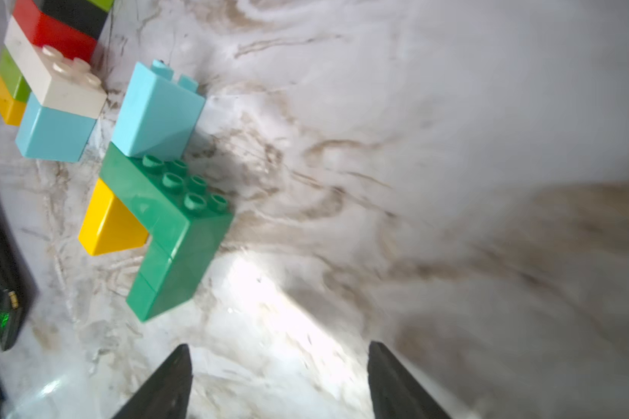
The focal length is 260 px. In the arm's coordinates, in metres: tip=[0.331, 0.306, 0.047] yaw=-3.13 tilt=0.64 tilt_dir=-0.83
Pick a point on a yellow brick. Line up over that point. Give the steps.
Yellow brick: pixel (113, 231)
Where the gripper would land: (308, 328)
Error right in the image ≈ -0.104 m
Error up in the image ≈ 0.039 m
Image right, in the arm's axes = (cos(yaw), sin(yaw)) = (cos(-3.13), sin(-3.13)) = (-1.000, -0.012)
Image up, in the arm's axes = (-sin(yaw), cos(yaw)) = (0.012, -1.000)
Move = error right · image right + error up · image up = -0.104 · (-1.000, -0.012) + 0.039 · (0.012, -1.000) = (0.104, -0.038) m
New position = tip + move = (0.331, 0.306) + (0.104, -0.038) = (0.435, 0.268) m
Distance to move = √(0.104² + (-0.038)²) = 0.111 m
Lined up to begin with (within 0.02 m)? 0.111 ≥ 0.02, so no
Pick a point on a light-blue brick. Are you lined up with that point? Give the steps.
Light-blue brick: pixel (161, 104)
Where the gripper would land: (308, 328)
Error right in the image ≈ -0.063 m
Error up in the image ≈ 0.097 m
Image right, in the arm's axes = (cos(yaw), sin(yaw)) = (cos(-3.13), sin(-3.13)) = (-1.000, -0.012)
Image up, in the arm's axes = (-sin(yaw), cos(yaw)) = (0.012, -1.000)
Move = error right · image right + error up · image up = -0.063 · (-1.000, -0.012) + 0.097 · (0.012, -1.000) = (0.064, -0.096) m
New position = tip + move = (0.331, 0.306) + (0.064, -0.096) = (0.395, 0.210) m
Distance to move = √(0.064² + (-0.096)²) = 0.115 m
Lined up (within 0.02 m)? 0.115 ≥ 0.02, so no
